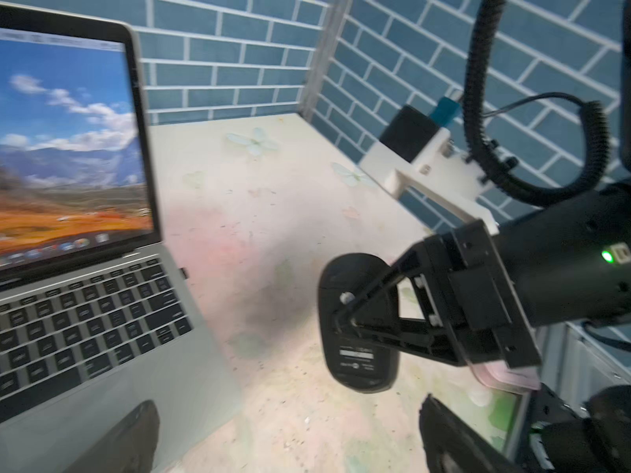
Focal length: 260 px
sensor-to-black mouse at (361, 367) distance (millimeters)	187
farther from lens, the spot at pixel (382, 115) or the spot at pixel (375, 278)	spot at pixel (382, 115)
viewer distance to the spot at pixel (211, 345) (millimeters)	269
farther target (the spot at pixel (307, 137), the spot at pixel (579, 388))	spot at pixel (307, 137)
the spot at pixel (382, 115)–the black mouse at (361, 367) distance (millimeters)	605
